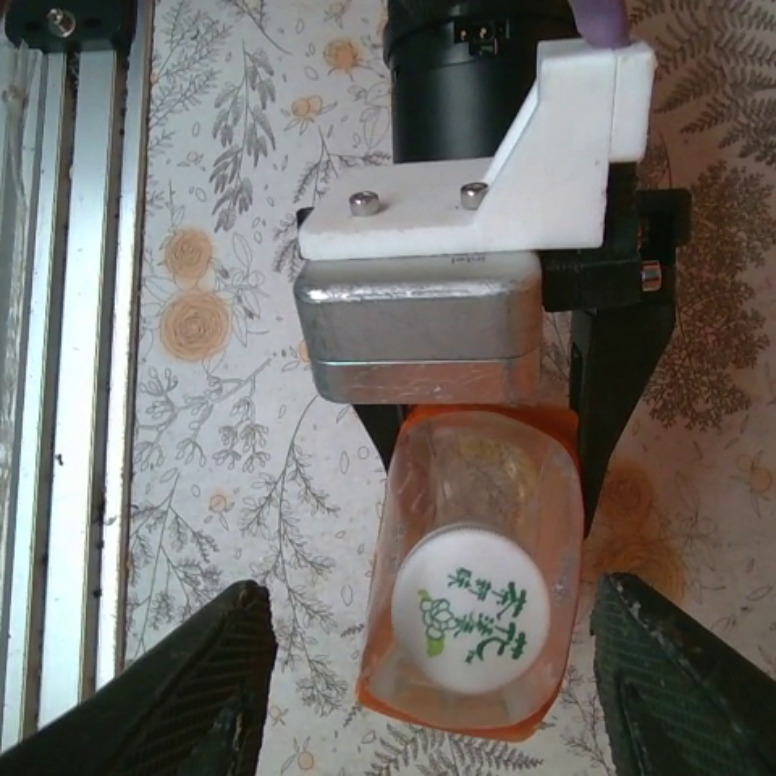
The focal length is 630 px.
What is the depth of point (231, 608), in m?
0.079
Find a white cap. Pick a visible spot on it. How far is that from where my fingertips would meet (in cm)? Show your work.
Where the fingertips would meet: at (432, 604), depth: about 9.6 cm
White cap: at (469, 594), depth: about 11.2 cm
Ahead = object depth - fingertip depth = 11.2 - 9.6 = 1.6 cm
Right of the fingertips: about 0.7 cm
Down from the fingertips: about 0.3 cm
Straight-line distance = sqrt(ahead^2 + right^2 + down^2) = sqrt(1.6^2 + 0.7^2 + 0.3^2) = 1.8 cm
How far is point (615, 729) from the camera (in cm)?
8.4
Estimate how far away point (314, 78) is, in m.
0.354
